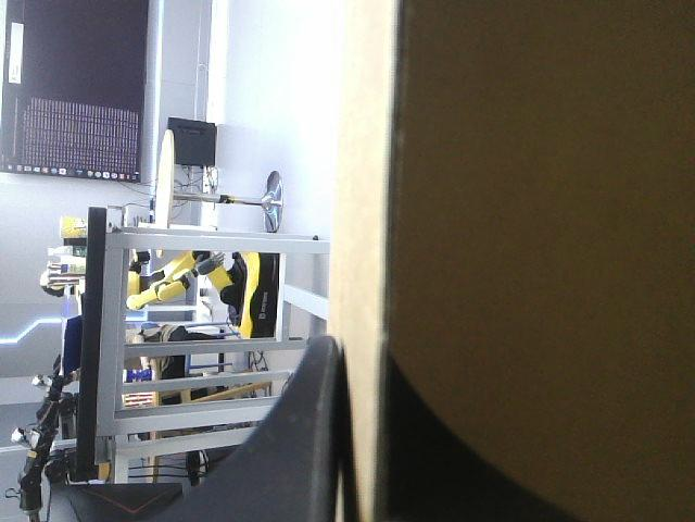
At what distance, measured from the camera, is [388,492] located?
0.207ft

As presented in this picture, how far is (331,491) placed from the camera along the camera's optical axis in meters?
0.068

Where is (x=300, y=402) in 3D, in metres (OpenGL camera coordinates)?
(-0.007, -0.027, -0.087)

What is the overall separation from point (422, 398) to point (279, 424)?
2.3 cm

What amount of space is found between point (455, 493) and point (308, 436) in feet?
0.076

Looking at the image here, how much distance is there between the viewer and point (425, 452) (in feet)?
0.238

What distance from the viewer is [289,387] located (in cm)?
9.3

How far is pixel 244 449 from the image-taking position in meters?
0.075

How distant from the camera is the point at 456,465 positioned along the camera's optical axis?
6.9 cm

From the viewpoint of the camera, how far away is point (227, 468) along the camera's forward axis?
7.0cm

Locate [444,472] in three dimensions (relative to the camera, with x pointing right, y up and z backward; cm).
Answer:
(1.3, -3.0, -6.8)

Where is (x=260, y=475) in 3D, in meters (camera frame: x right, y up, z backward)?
(-0.010, -0.030, -0.068)

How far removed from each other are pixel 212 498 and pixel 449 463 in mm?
30

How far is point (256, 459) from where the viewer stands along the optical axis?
2.83 inches

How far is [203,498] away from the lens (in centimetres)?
6.2
